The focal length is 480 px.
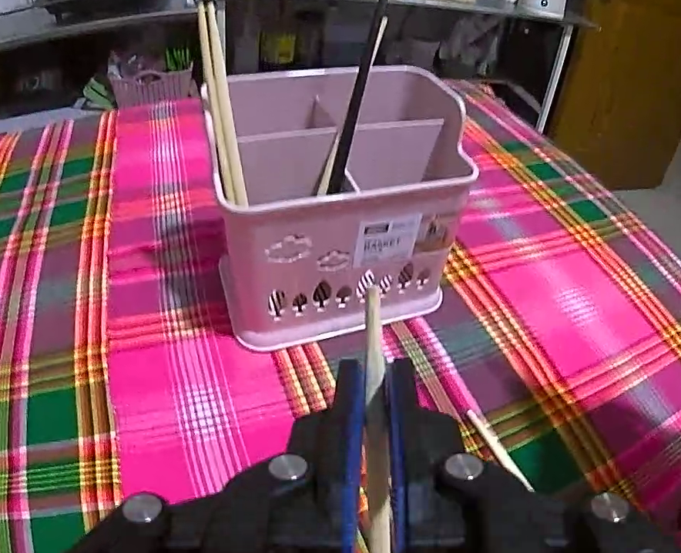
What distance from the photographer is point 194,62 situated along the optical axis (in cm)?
110.1

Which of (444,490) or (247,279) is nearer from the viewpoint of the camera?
(444,490)

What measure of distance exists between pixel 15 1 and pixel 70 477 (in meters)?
1.598

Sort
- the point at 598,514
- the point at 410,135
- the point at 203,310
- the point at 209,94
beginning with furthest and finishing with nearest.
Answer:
the point at 203,310 → the point at 410,135 → the point at 209,94 → the point at 598,514

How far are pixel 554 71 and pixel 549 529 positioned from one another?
1.536 meters

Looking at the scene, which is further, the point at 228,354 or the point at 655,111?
the point at 655,111

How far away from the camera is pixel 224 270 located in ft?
1.111

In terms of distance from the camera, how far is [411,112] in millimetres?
310

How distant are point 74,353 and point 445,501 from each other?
28.2 cm

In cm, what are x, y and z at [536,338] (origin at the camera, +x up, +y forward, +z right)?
(-4.5, 31.5, 13.8)

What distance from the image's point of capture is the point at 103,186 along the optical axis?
1.335ft

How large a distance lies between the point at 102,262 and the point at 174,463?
7.01 inches

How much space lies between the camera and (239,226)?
230mm

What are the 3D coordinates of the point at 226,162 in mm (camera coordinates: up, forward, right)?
(60, 242, -61)

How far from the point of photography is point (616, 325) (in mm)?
327

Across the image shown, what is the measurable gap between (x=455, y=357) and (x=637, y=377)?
5.61 inches

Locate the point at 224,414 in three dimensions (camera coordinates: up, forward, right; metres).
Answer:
(-0.080, 0.260, -0.067)

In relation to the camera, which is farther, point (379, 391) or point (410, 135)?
point (410, 135)

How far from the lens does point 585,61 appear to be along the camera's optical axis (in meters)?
1.304

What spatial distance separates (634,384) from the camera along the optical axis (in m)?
0.287

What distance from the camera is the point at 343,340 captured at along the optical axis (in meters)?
0.307

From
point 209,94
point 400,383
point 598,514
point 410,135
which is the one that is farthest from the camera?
point 410,135

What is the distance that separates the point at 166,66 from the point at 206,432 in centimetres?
108.8
